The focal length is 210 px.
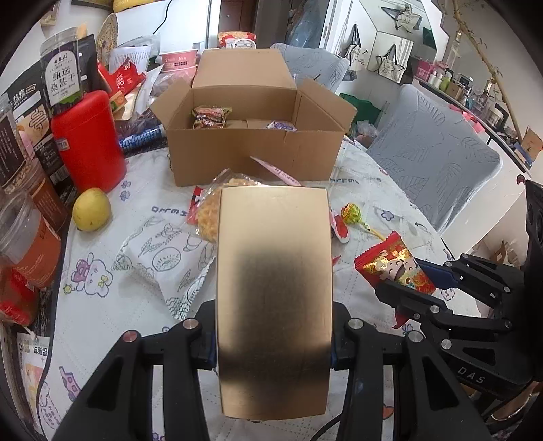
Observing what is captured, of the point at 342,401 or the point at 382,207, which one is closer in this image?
the point at 342,401

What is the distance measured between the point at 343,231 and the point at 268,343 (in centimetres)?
20.3

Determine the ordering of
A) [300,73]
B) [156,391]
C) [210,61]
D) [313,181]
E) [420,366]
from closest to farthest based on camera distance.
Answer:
[420,366]
[156,391]
[313,181]
[210,61]
[300,73]

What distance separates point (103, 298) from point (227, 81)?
444 mm

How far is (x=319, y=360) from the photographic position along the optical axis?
2.64 inches

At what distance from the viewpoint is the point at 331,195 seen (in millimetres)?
294

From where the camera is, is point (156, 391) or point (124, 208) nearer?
point (156, 391)

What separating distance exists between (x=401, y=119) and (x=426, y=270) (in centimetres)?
66.7

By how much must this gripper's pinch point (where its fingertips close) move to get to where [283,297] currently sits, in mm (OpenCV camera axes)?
(5, -11, -59)

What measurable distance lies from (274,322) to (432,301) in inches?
4.10

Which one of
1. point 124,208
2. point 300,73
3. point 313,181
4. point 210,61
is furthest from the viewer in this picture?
point 300,73

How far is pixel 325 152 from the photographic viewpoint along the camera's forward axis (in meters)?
0.27

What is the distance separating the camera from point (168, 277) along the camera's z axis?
0.15m

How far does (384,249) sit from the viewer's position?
13.4 cm

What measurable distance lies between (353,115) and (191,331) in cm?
29.5

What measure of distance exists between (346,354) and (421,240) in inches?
11.23

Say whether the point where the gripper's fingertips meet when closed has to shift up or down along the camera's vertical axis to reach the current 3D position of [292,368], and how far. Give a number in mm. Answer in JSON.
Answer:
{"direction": "down", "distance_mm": 18}

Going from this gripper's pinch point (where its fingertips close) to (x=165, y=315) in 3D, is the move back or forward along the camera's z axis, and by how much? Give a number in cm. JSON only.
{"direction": "forward", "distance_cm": 3.4}

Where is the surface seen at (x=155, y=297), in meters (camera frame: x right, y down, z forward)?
(-0.112, 0.066, 0.173)

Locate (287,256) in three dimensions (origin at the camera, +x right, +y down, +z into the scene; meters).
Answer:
(0.006, 0.010, 0.074)

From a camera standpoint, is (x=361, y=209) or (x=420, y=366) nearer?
(x=420, y=366)

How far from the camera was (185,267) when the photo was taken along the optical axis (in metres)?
0.17

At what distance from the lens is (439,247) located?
0.26 metres

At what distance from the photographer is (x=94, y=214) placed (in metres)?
0.19

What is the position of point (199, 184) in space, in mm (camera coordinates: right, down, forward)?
(-98, -63, 271)

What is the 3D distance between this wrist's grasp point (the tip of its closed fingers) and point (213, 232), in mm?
91

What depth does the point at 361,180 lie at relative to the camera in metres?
0.33
